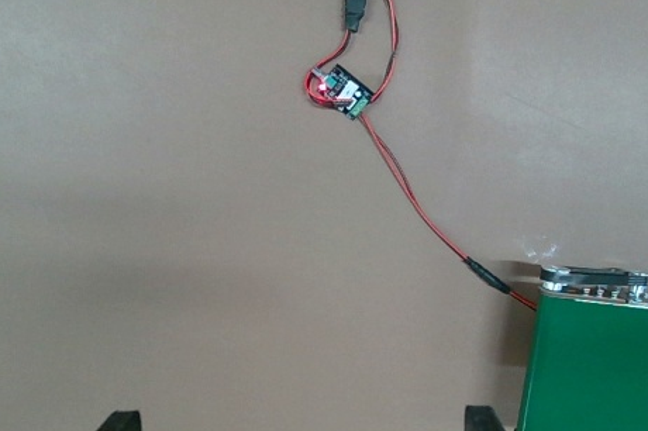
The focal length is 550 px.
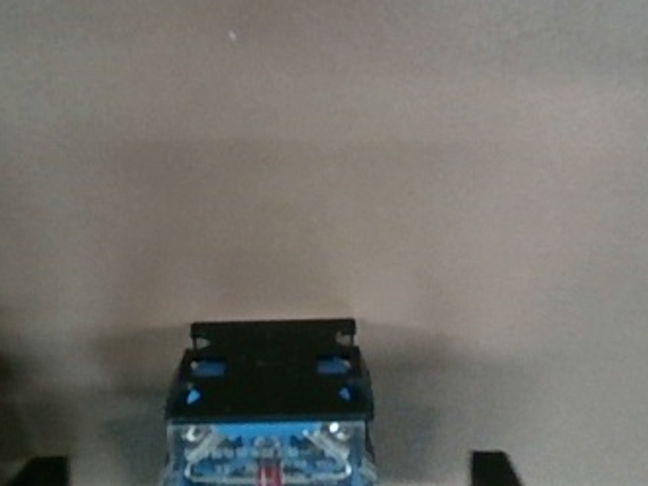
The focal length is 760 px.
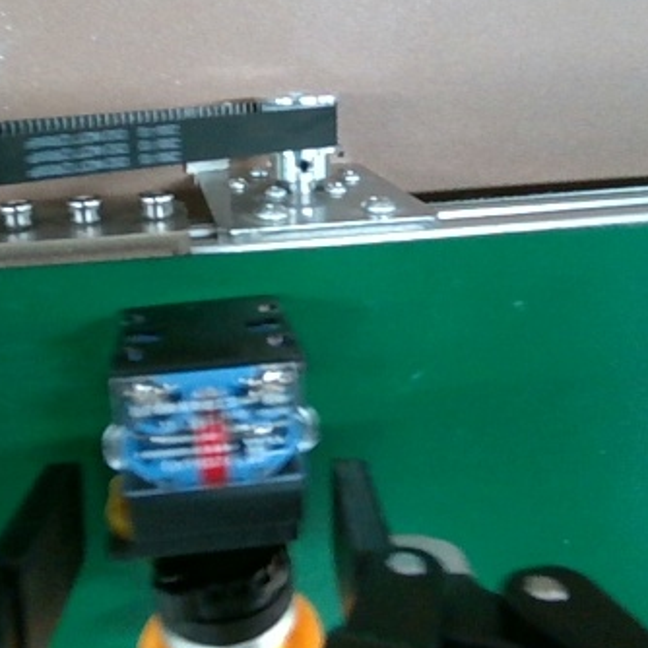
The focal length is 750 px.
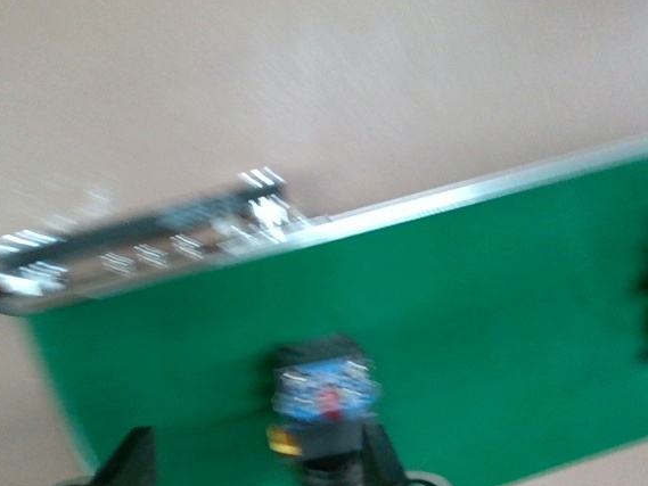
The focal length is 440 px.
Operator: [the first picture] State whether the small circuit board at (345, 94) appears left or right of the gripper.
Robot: Right.
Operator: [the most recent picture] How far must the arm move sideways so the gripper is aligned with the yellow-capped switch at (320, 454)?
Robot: Right: 1.0 in.
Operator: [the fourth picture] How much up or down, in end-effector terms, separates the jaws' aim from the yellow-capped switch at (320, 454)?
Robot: Down: 0.6 in.
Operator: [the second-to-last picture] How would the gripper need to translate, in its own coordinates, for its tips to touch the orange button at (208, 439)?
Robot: Right: 0.1 in, up: 1.0 in, back: 1.2 in.
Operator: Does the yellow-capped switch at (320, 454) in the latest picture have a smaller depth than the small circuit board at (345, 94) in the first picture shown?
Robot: Yes.
